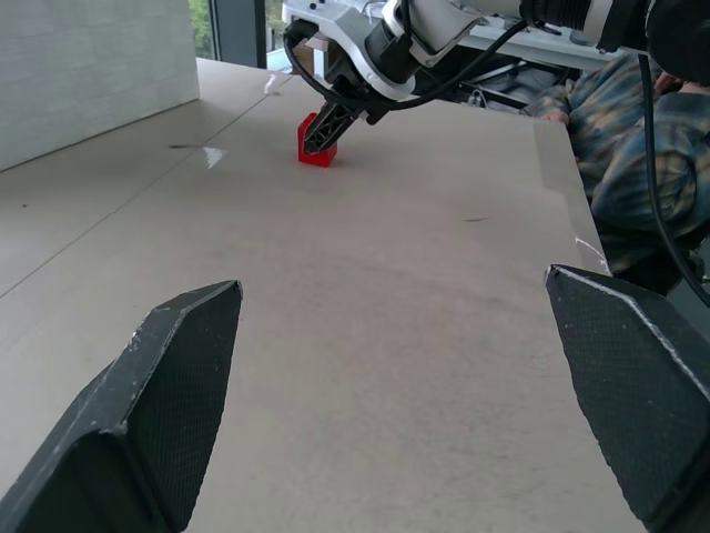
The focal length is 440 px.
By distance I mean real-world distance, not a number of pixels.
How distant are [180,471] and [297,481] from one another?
0.143 metres

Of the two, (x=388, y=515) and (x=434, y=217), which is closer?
(x=388, y=515)

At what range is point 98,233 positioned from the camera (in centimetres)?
32.9

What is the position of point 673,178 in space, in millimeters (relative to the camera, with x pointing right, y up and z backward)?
(523, 148, -706)

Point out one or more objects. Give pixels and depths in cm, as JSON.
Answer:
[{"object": "red cube", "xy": [315, 159], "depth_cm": 42.7}]

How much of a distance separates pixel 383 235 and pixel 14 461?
262 millimetres

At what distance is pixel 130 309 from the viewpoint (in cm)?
27.3

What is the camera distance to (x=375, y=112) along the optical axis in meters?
0.380

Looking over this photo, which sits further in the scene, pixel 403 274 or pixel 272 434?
pixel 403 274

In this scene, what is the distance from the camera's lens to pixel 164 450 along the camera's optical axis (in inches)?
2.54

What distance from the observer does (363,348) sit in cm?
25.9

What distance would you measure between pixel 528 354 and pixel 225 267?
20.8 centimetres

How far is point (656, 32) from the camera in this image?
0.260 meters

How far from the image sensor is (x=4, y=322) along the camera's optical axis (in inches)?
10.15

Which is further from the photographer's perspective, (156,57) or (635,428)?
(156,57)

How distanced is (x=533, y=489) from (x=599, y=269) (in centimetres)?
20.0

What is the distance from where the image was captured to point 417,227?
364mm

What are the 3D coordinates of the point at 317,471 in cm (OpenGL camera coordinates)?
(-1.7, -9.4, -20.0)
